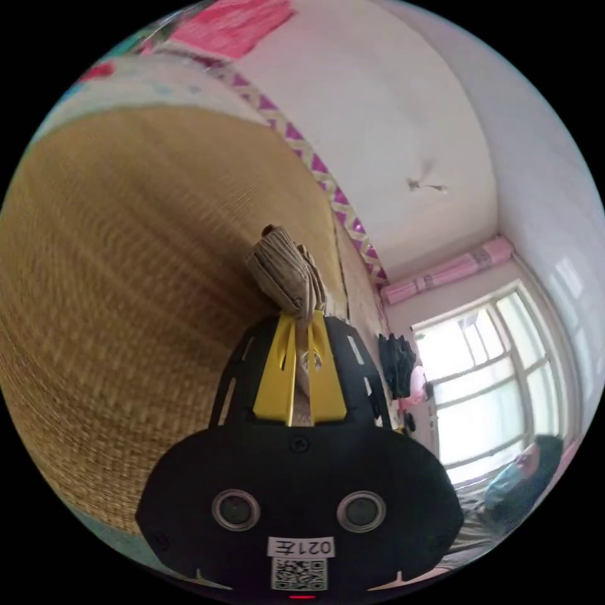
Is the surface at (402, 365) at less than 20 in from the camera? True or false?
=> false
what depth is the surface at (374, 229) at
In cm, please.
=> About 261.9 cm from the camera.
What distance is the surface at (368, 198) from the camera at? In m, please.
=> Looks like 2.225 m.
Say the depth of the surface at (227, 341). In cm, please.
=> Looks like 29.7 cm.
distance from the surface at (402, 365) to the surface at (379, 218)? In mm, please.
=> It's about 2227 mm.
